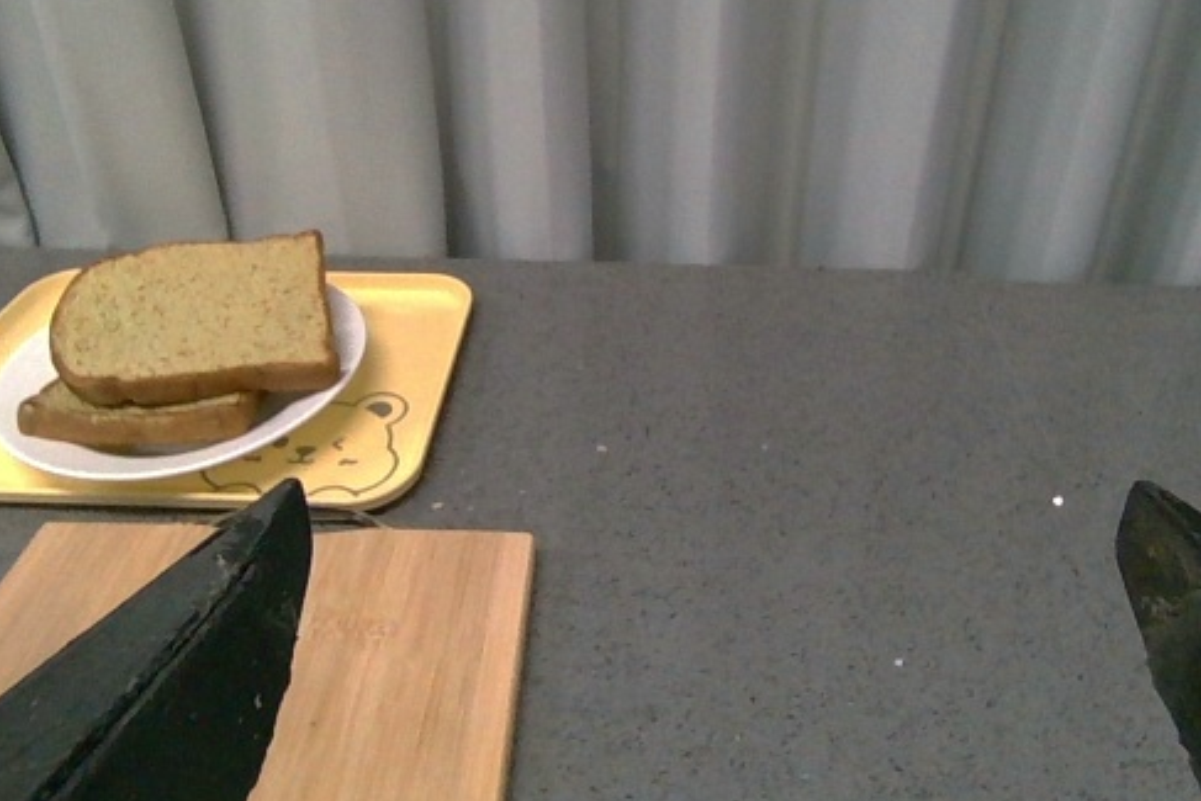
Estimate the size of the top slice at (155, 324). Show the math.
Actual size ~ 14.4 cm
Edges: (49, 334), (329, 309)
Size in pixels = sqrt((329 - 49)**2 + (334 - 309)**2) = 281 px
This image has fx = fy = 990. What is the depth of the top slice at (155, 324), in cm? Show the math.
Distance = focal length * actual size / size in pixels = 990 * 14.4 / 281 = 50.7 cm
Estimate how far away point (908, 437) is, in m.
0.55
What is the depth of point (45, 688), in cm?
6.9
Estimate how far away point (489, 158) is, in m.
0.71
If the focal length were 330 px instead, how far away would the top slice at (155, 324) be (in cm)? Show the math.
Distance = focal length * actual size / size in pixels = 330 * 14.4 / 281 = 16.9 cm
